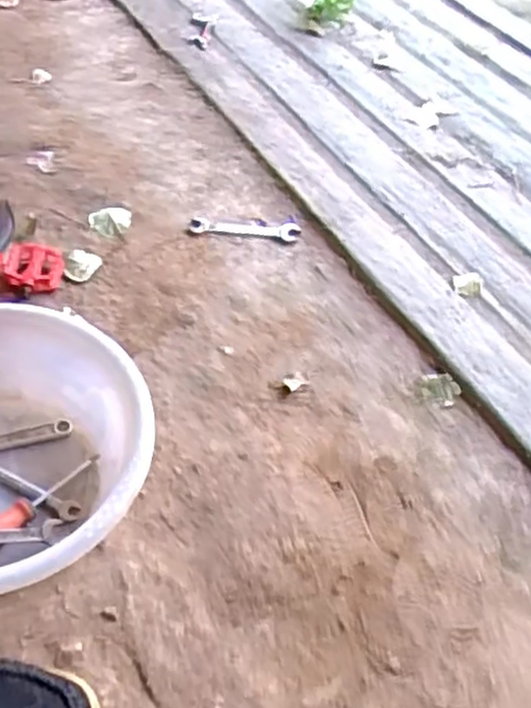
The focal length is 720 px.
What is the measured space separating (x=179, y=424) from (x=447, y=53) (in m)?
1.094

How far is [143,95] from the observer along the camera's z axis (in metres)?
1.357

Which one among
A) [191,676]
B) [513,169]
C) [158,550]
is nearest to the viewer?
[191,676]

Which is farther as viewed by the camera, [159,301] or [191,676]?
[159,301]

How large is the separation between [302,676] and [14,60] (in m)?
1.326

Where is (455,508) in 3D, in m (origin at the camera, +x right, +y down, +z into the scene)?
(0.222, 0.181, 0.872)

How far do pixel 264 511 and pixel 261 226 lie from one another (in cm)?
49.8

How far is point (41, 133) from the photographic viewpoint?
1270 millimetres

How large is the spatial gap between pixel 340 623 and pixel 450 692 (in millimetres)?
123

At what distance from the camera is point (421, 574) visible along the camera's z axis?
818 millimetres

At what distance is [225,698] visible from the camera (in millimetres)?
700

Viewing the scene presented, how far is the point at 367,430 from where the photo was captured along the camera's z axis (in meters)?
0.935

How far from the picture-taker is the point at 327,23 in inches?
59.85

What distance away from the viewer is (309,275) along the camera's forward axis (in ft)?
3.578

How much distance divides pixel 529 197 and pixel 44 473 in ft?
3.066

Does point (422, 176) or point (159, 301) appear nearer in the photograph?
point (159, 301)

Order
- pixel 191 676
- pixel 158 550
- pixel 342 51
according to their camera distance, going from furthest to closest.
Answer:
1. pixel 342 51
2. pixel 158 550
3. pixel 191 676

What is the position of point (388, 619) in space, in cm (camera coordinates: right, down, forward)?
(12.8, 27.7, 77.9)

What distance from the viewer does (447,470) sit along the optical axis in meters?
0.924

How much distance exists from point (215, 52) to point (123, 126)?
0.310 m

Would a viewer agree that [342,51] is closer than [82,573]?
No

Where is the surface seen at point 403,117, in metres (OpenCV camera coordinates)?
(0.264, -0.451, 1.369)

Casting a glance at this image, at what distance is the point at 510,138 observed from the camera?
1363 millimetres
